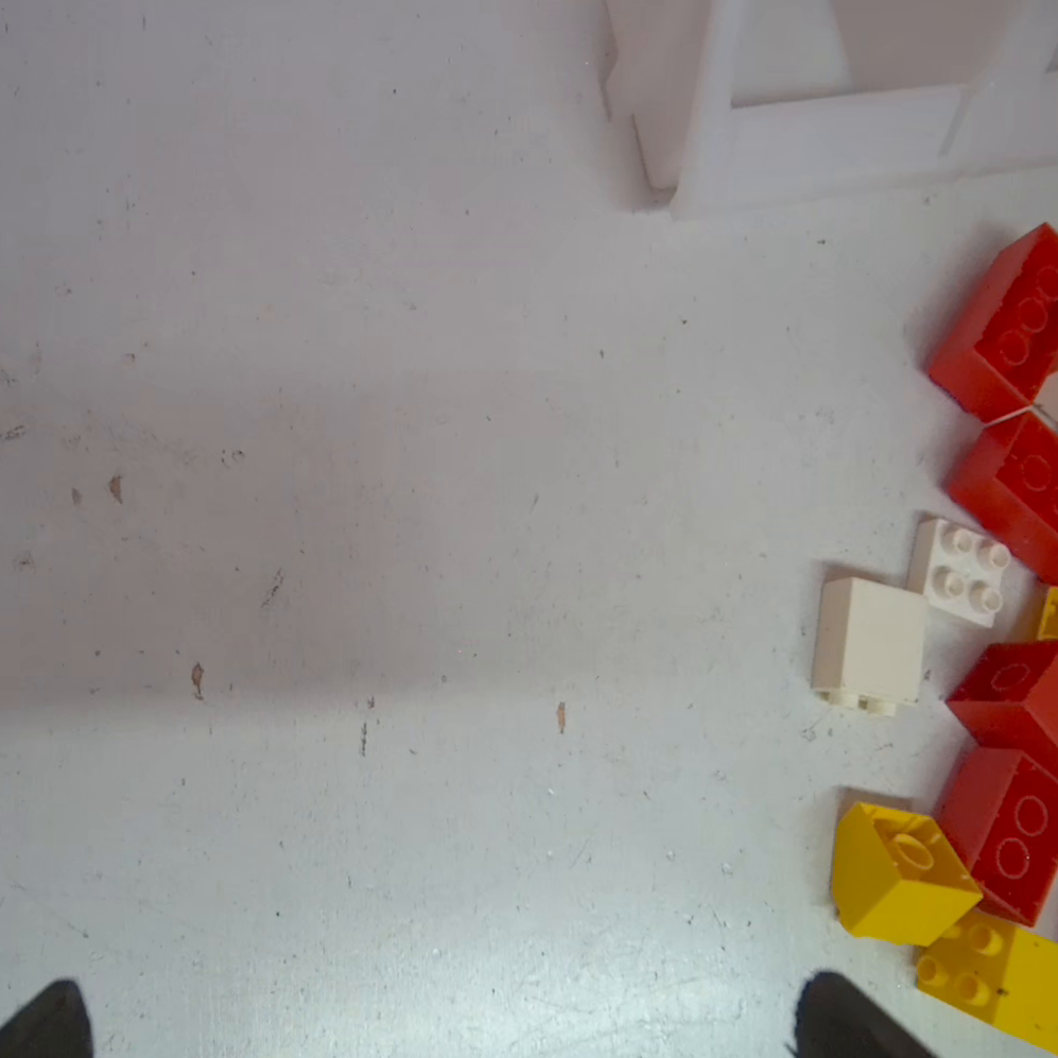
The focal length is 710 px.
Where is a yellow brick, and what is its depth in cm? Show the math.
Pixel: (905, 887)
Edges: (894, 941), (917, 815)
Span in the image = sqrt((917 - 894)^2 + (941 - 815)^2) = 128 px
True span ≈ 4.4 cm
Depth = focal length * true span / span in the image = 710 * 4.4 / 128 = 24.4 cm
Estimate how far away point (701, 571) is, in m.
0.263
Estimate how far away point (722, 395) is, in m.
0.270
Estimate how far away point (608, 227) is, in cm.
26.9
